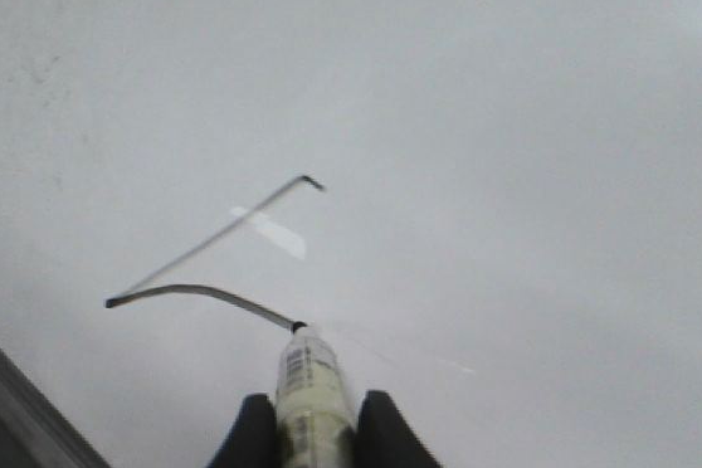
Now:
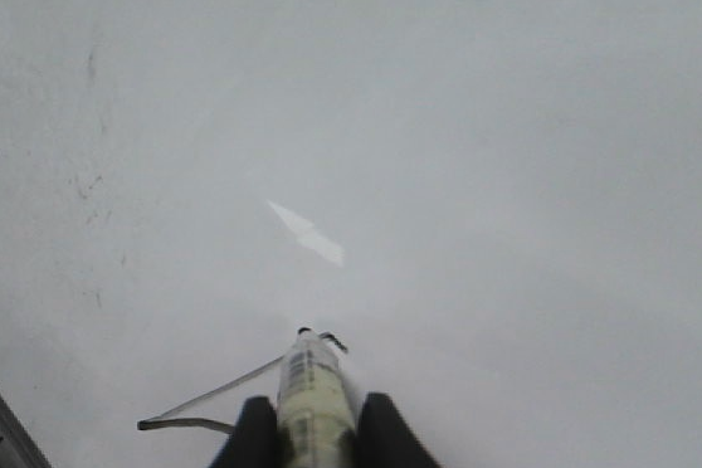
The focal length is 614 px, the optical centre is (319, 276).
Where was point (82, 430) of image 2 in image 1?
[44, 322]
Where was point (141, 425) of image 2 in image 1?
[109, 303]
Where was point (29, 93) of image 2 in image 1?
out of view
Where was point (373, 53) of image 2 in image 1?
out of view
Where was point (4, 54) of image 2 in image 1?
out of view
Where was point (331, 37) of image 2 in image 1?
out of view
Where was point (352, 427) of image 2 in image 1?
on the gripper
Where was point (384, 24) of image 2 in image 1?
out of view
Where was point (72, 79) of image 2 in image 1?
out of view
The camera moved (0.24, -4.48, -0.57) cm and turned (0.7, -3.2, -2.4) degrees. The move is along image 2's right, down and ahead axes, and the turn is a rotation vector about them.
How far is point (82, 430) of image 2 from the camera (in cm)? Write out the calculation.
In image 1: (44, 322)
Lens distortion: small
With the camera's turn undone = (44, 322) rotated by (-0.7, 3.2, 2.4) degrees = (82, 318)
Disparity in y = 318 − 430 = -112 px
Pixels from centre = 318 − 276 = 42 px
Depth = (focal length × move down − pixels from centre × move ahead) ÷ disparity = (614 × (-4.48) − 42 × (-0.57)) ÷ (-112) = (-2750.72 − (-23.94)) ÷ (-112) = -2726.78 ÷ (-112) = 24.3 cm
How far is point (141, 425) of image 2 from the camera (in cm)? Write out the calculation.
In image 1: (109, 303)
Lens distortion: small
With the camera's turn undone = (109, 303) rotated by (-0.7, 3.2, 2.4) degrees = (145, 302)
Disparity in y = 302 − 425 = -123 px
Pixels from centre = 302 − 276 = 26 px
Depth = (focal length × move down − pixels from centre × move ahead) ÷ disparity = (614 × (-4.48) − 26 × (-0.57)) ÷ (-123) = (-2750.72 − (-14.82)) ÷ (-123) = -2735.9 ÷ (-123) = 22.2 cm
